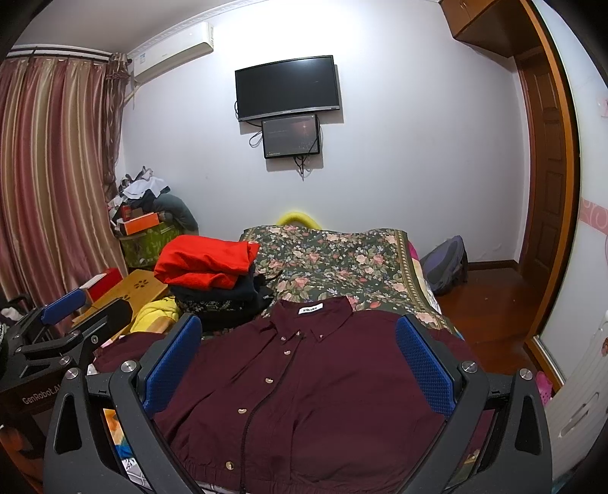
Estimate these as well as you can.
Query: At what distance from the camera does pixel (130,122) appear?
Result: approx. 5.3 ft
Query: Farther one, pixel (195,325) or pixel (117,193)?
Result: pixel (117,193)
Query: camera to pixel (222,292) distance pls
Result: approx. 1.9 ft
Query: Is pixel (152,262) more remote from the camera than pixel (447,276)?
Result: yes
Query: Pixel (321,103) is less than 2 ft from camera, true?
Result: no
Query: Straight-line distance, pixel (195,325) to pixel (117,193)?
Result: approx. 7.9 ft
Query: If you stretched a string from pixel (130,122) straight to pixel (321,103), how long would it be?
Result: approx. 6.1 ft
